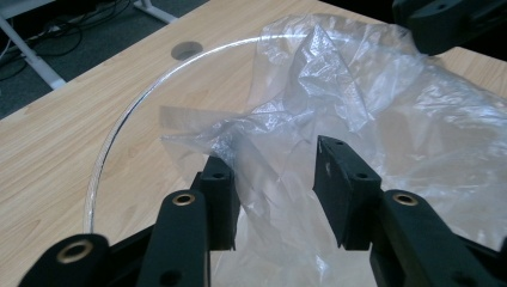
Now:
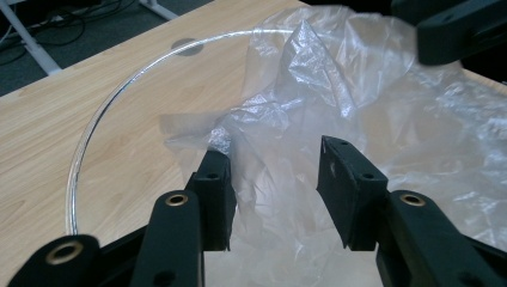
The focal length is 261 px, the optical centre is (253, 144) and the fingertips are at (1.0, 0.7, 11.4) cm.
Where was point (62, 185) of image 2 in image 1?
[75, 202]
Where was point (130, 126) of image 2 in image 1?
[137, 136]
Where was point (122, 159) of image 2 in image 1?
[132, 171]
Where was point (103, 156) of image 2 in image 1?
[114, 168]
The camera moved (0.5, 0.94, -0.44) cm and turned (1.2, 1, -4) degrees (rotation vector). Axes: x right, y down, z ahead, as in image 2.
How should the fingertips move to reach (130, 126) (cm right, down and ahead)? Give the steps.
In image 1: (137, 136)
Lens distortion: small
Without the rotation = (137, 136) rotated by (-1.2, -1, 4) degrees = (132, 133)
Disparity in y = 133 - 126 = 7 px, too small to triangulate
Depth ~ 31.2 cm
Right of the camera = (x - centre x) * depth / focal length = (130 - 253) * 31.2 / 261 = -14.7 cm
Down from the camera = (y - centre y) * depth / focal length = (126 - 144) * 31.2 / 261 = -2.2 cm
Offset = (right, down, depth) - fingertips = (-14.7, -2.2, 31.2) - (1.0, 0.7, 11.4) = (-15.7, -2.9, 19.8) cm
Between the fingers? no
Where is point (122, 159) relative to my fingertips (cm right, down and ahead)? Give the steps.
In image 1: (132, 171)
Lens distortion: small
Without the rotation = (132, 171) rotated by (-1.2, -1, 4) degrees = (124, 168)
Disparity in y = 168 - 159 = 9 px, too small to triangulate
Depth ~ 28.4 cm
Right of the camera ~ -14.4 cm
Down from the camera ~ 1.7 cm
Offset = (right, down, depth) - fingertips = (-14.4, 1.7, 28.4) - (1.0, 0.7, 11.4) = (-15.4, 1.0, 17.0) cm
Between the fingers? no
